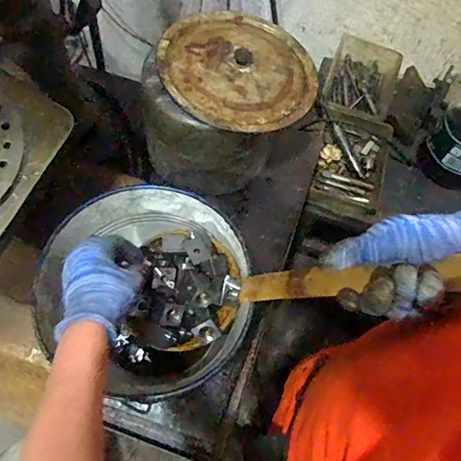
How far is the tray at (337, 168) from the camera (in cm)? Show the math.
Endpoints: (358, 116), (338, 220)
Actual size ≈ 26.6 cm
Size in the image = √((358 - 338)² + (220 - 116)²) = 106 px
Focal length ≈ 430 px
Depth = focal length × actual size / size in the image = 430 × 26.6 / 106 = 107.9 cm
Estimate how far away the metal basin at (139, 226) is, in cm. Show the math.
Endpoints: (33, 307), (252, 307)
Actual size ≈ 26.3 cm
Size in the image = 252 - 33 = 219 px
Depth = focal length × actual size / size in the image = 430 × 26.3 / 219 = 51.6 cm
